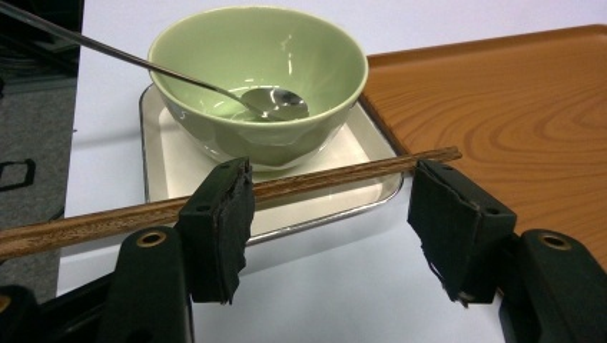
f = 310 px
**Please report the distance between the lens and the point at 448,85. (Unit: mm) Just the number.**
282

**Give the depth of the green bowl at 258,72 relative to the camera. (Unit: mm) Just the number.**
229

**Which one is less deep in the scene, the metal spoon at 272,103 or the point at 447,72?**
metal spoon at 272,103

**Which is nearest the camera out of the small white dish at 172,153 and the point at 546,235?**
point at 546,235

